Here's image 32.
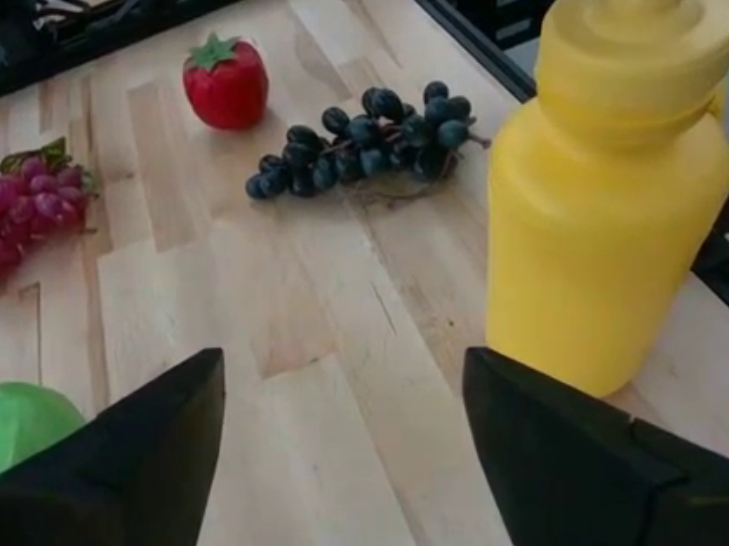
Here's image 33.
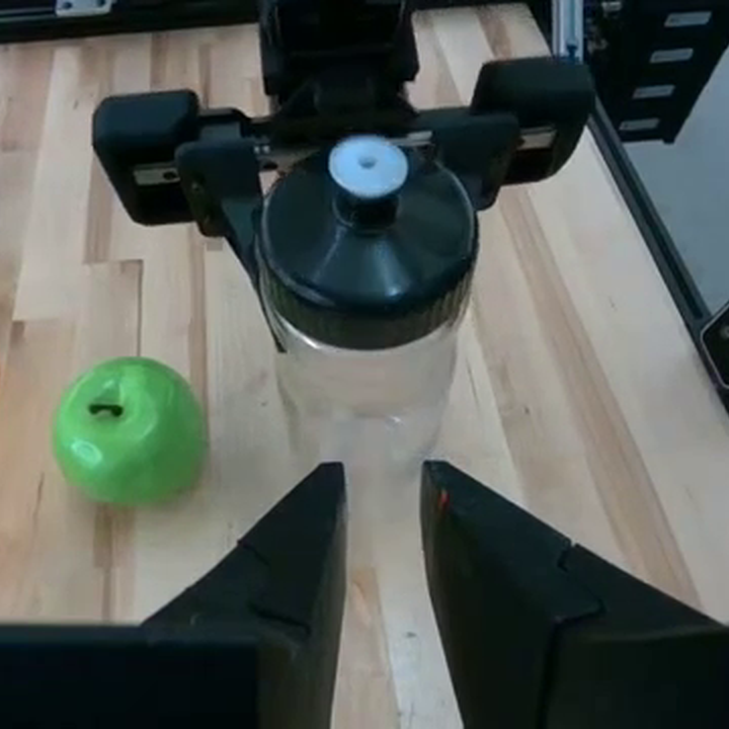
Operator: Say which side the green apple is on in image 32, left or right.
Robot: Left.
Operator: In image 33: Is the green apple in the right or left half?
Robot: Left.
